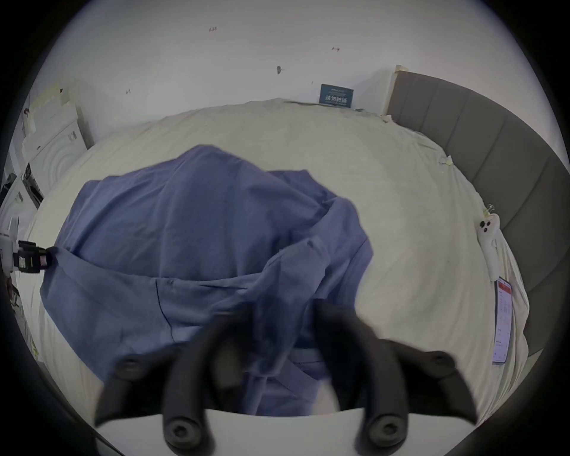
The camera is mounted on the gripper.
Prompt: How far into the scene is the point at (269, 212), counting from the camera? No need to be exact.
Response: 9 inches

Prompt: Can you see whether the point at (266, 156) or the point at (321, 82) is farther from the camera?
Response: the point at (321, 82)

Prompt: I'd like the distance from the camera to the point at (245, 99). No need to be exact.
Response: 28 inches

